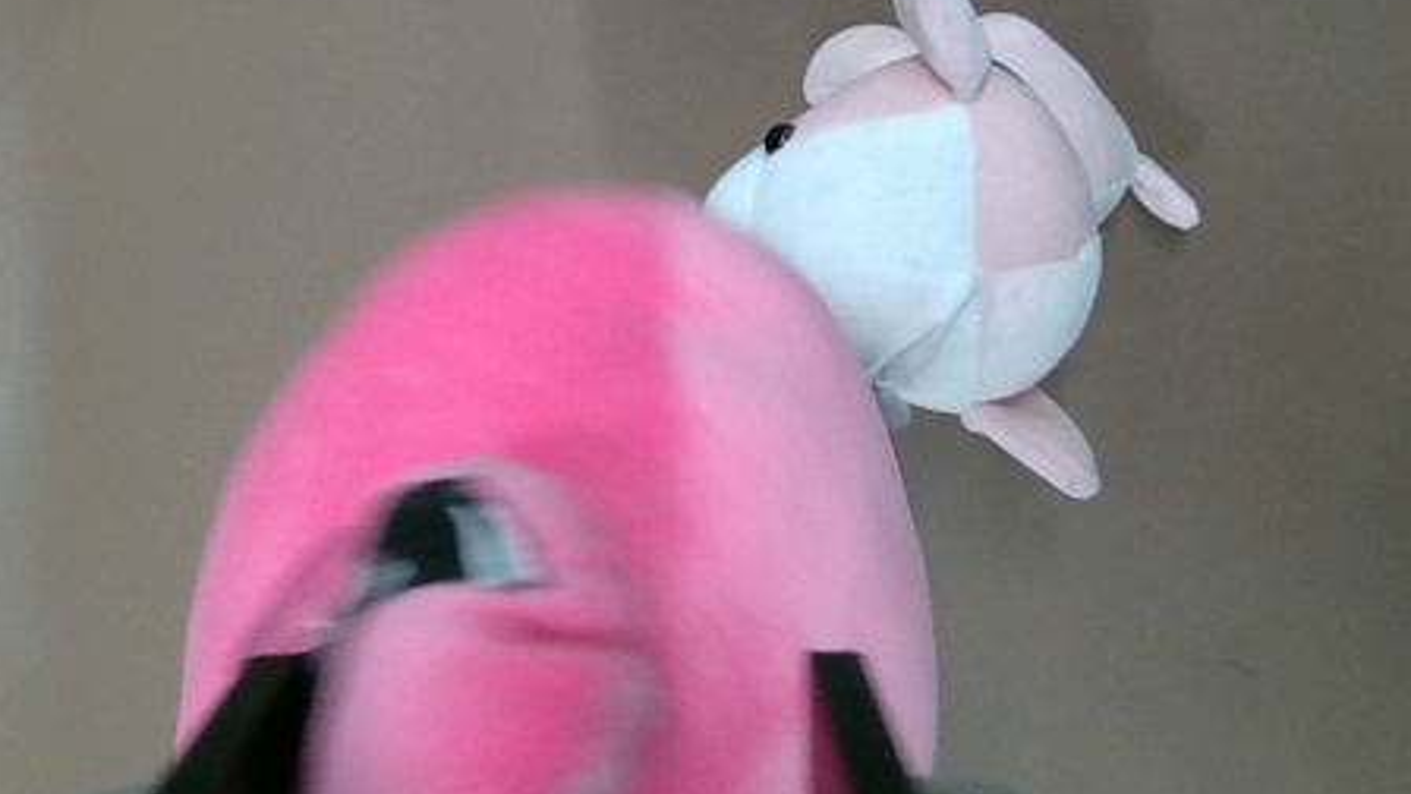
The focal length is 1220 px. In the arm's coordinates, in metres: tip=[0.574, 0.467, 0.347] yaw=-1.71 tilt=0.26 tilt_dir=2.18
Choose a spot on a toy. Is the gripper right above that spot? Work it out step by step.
Toy: at (694, 411)
Spot straight below the gripper: (557, 700)
Gap right in the picture ~ 0.014 m
Gap up in the picture ~ 0.026 m
Picture right, in the arm's axes = (cos(yaw), sin(yaw)) = (cos(-1.71), sin(-1.71)) = (-0.139, -0.990)
Picture up, in the arm's axes = (-sin(yaw), cos(yaw)) = (0.990, -0.139)
Move = gap right * picture right + gap up * picture up = 0.014 * (-0.139, -0.990) + 0.026 * (0.990, -0.139) = (0.024, -0.017) m
Target = tip + move = (0.574, 0.467) + (0.024, -0.017) = (0.598, 0.450) m
Length of the move = sqrt(0.024**2 + (-0.017)**2) = 0.029 m
Lined up (within 0.02 m)? 0.029 >= 0.02, so no
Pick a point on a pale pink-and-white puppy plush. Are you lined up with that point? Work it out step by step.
Pale pink-and-white puppy plush: at (946, 206)
Spot straight below the gripper: (557, 700)
Gap right in the picture ~ 0.061 m
Gap up in the picture ~ 0.023 m
Picture right, in the arm's axes = (cos(yaw), sin(yaw)) = (cos(-1.71), sin(-1.71)) = (-0.139, -0.990)
Picture up, in the arm's axes = (-sin(yaw), cos(yaw)) = (0.990, -0.139)
Move = gap right * picture right + gap up * picture up = 0.061 * (-0.139, -0.990) + 0.023 * (0.990, -0.139) = (0.014, -0.064) m
Target = tip + move = (0.574, 0.467) + (0.014, -0.064) = (0.588, 0.403) m
Length of the move = sqrt(0.014**2 + (-0.064)**2) = 0.066 m
Lined up (within 0.02 m)? 0.066 >= 0.02, so no
